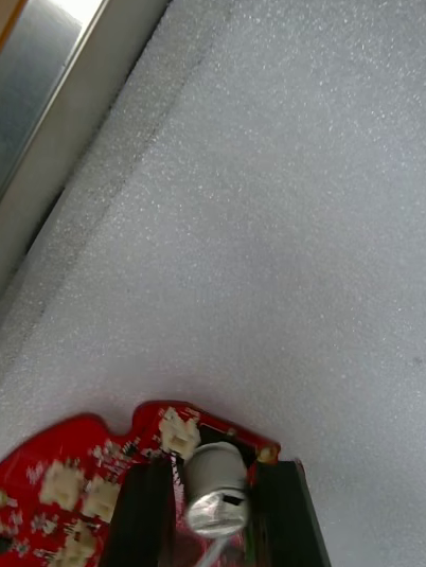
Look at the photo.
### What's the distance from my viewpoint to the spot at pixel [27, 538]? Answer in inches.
4.5 in

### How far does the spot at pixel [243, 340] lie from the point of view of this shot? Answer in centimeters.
11.2 cm

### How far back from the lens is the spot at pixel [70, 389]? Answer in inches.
4.4 in

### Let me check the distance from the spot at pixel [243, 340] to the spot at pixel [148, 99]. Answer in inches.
2.5 in

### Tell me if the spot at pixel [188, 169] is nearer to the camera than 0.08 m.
No

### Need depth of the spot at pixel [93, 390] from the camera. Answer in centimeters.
11.1 cm

